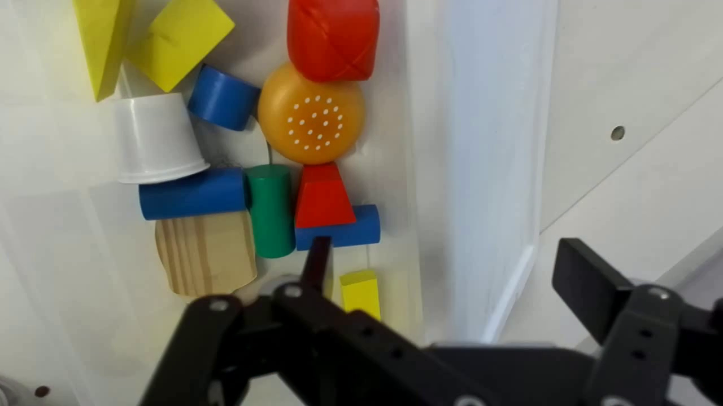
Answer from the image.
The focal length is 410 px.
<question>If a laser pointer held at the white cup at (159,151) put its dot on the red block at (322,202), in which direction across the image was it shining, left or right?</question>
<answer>right</answer>
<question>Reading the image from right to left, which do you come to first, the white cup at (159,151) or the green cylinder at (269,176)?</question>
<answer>the green cylinder</answer>
